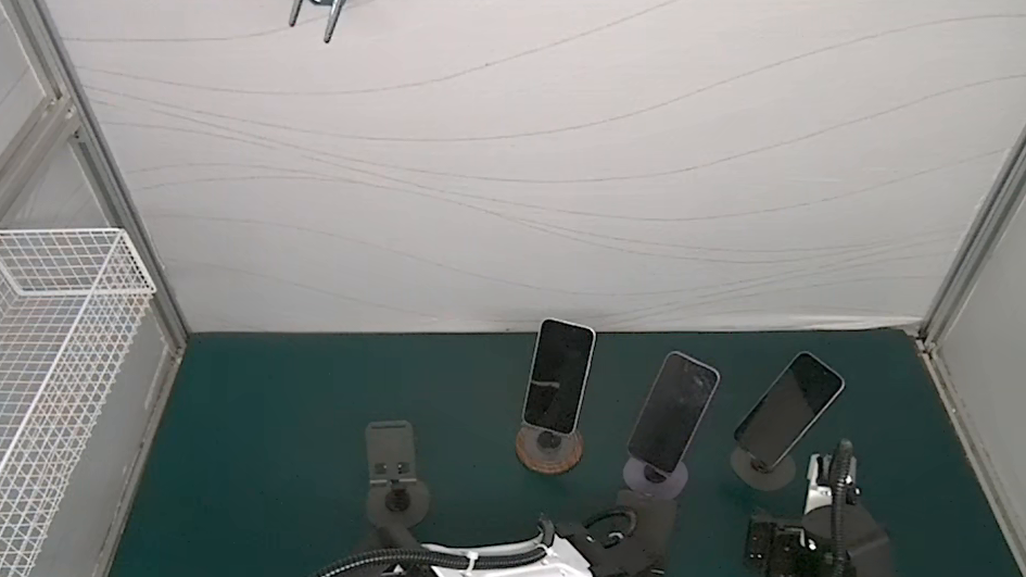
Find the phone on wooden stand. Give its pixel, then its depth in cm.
(569, 345), 100.8 cm
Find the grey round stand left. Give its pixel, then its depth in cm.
(396, 501), 105.8 cm
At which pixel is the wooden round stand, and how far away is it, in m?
(546, 454), 1.101 m
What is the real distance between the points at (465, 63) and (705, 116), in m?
0.30
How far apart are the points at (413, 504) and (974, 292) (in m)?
0.89
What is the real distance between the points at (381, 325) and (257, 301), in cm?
19.2
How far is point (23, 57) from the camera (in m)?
0.90
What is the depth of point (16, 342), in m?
0.79
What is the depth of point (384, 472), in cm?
100.1
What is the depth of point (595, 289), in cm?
119.5
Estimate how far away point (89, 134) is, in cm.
98.3
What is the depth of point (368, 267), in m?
1.19
